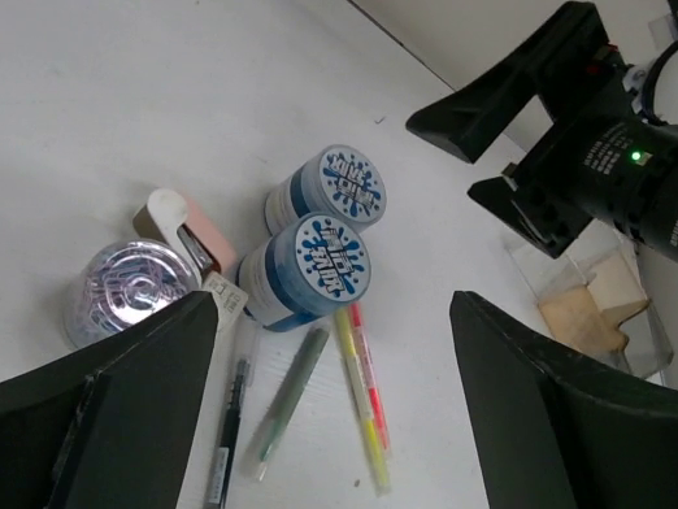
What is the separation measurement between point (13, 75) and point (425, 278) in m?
0.353

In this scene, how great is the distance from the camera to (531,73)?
26.0 cm

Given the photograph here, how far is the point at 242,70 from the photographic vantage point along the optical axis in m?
0.427

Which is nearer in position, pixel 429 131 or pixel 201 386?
pixel 201 386

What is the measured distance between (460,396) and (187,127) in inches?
12.66

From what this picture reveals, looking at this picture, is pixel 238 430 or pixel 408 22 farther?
pixel 408 22

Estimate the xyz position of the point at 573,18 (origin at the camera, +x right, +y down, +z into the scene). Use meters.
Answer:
(0.121, -0.122, 0.255)

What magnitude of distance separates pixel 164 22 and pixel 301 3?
175 millimetres

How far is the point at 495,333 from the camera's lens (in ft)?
0.348

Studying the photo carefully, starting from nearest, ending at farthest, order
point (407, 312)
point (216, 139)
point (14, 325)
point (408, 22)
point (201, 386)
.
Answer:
1. point (201, 386)
2. point (14, 325)
3. point (216, 139)
4. point (407, 312)
5. point (408, 22)

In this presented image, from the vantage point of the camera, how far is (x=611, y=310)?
0.617 meters

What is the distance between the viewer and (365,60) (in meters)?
0.550

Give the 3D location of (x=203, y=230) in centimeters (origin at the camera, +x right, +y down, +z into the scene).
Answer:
(-8.6, -1.5, 32.3)

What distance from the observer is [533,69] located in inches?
10.20

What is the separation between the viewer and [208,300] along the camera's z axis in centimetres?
14.5

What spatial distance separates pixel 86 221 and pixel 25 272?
0.147 ft

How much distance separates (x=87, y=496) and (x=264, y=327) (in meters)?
0.270

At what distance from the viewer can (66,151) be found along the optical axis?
310mm

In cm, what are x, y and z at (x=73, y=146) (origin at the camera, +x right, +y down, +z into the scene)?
(-16.3, -6.7, 31.3)

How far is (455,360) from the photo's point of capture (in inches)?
18.37

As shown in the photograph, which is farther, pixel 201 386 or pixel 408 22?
pixel 408 22

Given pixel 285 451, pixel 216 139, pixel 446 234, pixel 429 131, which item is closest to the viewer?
pixel 429 131

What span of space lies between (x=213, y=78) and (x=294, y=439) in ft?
0.917
